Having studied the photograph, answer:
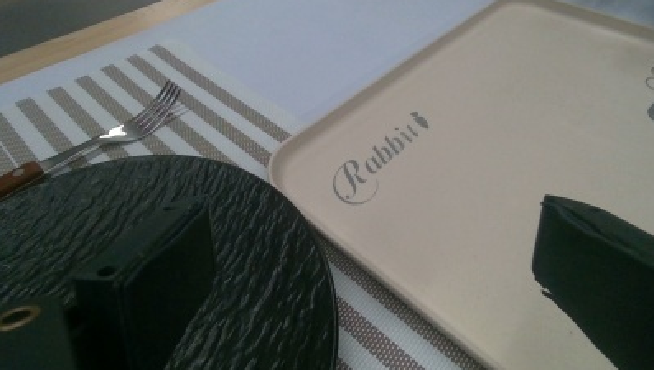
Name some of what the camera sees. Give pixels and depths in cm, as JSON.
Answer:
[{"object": "tray", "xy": [480, 181], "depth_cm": 23.1}, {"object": "plate", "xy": [257, 263], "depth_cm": 18.2}]

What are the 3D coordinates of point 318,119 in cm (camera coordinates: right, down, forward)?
(-0.6, -4.7, 25.7)

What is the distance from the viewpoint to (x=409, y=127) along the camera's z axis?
265 mm

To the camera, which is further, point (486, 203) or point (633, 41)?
point (633, 41)

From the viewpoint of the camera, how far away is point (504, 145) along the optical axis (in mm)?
252

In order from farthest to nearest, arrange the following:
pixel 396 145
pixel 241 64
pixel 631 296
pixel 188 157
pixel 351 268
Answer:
pixel 241 64 > pixel 396 145 > pixel 188 157 > pixel 351 268 > pixel 631 296

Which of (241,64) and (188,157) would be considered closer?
(188,157)

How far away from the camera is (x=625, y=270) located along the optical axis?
2.63 inches

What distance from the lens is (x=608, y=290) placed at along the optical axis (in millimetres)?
71

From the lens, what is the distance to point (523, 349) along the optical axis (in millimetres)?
163

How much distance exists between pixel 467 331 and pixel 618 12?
1.353 feet

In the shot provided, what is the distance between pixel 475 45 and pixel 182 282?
13.85 inches

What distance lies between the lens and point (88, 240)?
19.3 centimetres

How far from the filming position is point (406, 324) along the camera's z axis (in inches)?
6.91

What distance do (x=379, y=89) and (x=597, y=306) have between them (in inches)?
9.42

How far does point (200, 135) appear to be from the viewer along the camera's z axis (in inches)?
10.45

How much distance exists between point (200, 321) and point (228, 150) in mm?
124

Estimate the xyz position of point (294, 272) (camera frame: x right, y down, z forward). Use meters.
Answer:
(-0.016, 0.043, 0.174)
